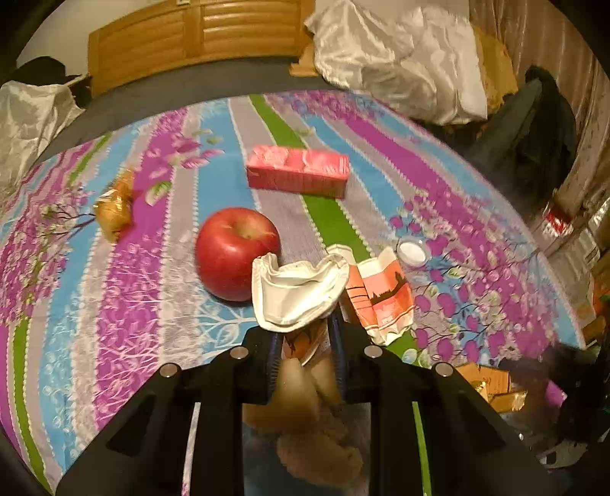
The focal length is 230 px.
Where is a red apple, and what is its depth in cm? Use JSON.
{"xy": [236, 252], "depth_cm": 17.5}
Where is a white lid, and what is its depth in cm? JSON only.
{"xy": [411, 252], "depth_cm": 25.1}
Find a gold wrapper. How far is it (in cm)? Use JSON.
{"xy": [114, 210], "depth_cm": 21.7}
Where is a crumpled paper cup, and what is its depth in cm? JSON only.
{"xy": [301, 290], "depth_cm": 11.0}
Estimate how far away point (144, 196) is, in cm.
27.2
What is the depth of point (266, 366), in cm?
7.5
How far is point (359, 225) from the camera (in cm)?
27.4
